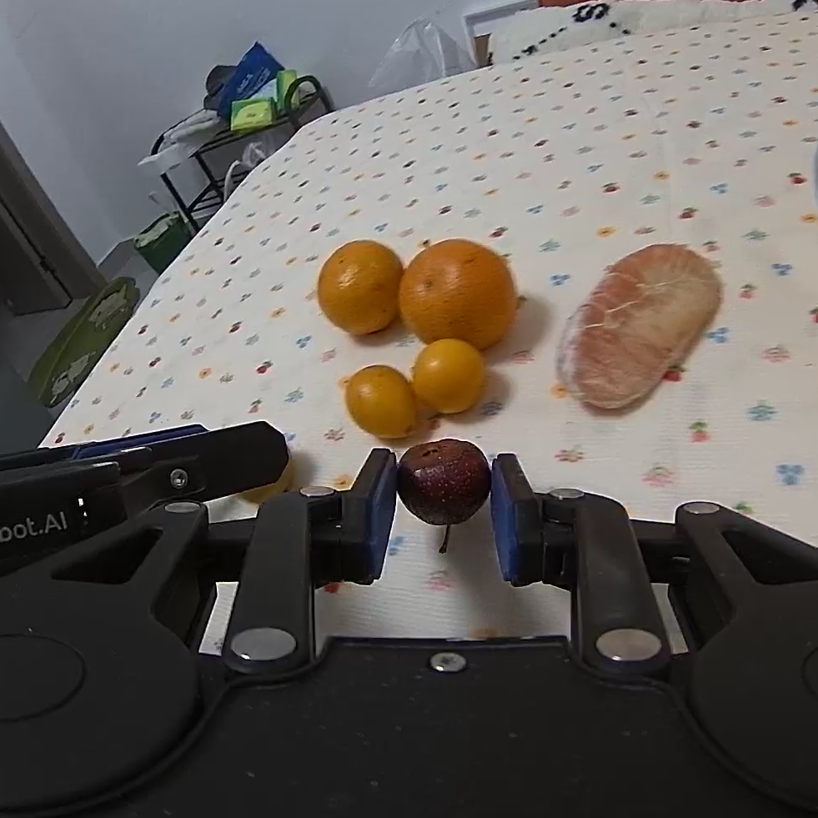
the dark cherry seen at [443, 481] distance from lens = 13 cm
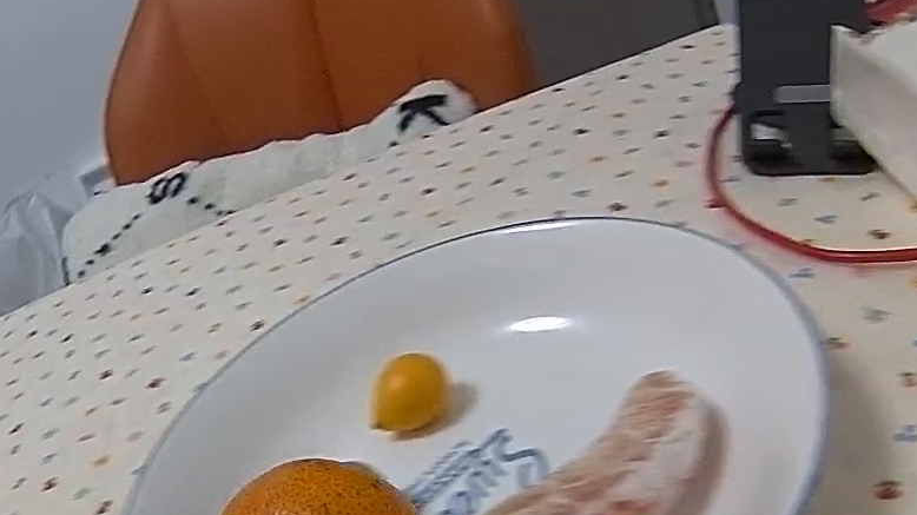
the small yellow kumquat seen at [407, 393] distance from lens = 29 cm
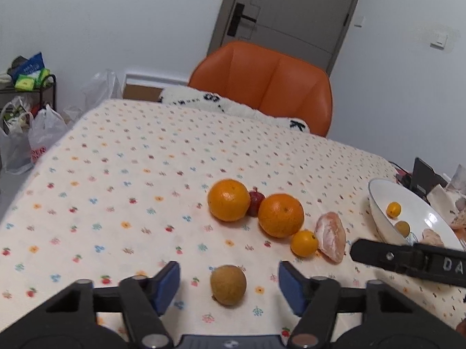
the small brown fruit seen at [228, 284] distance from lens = 16 cm
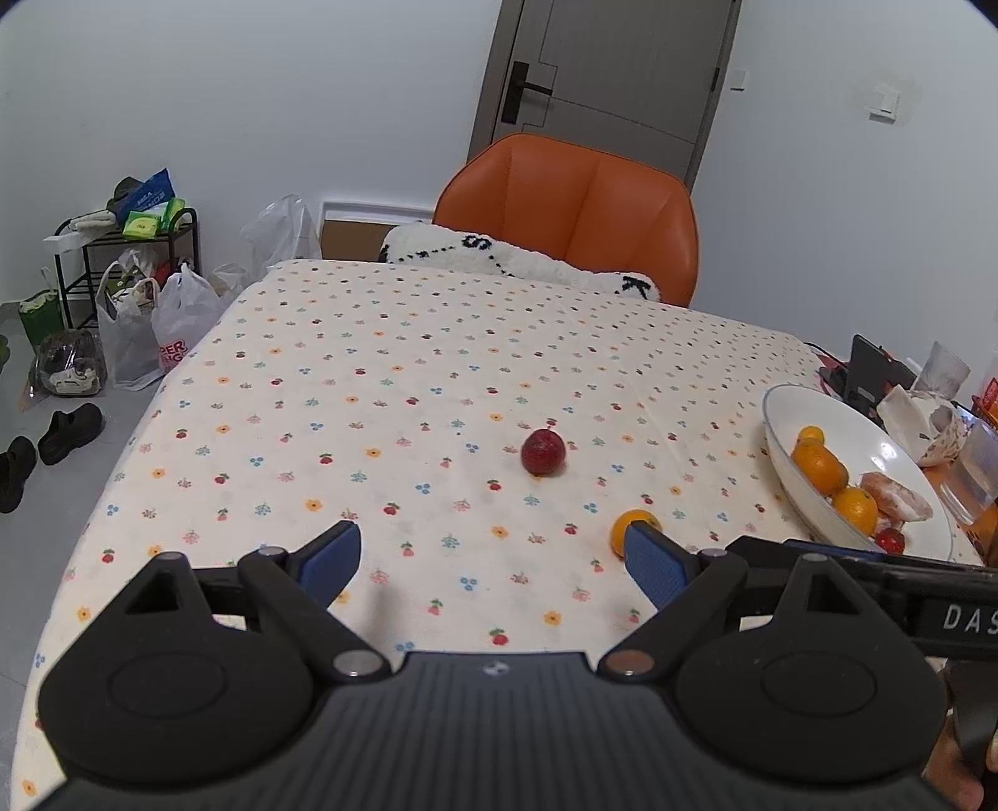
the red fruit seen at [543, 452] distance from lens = 25 cm
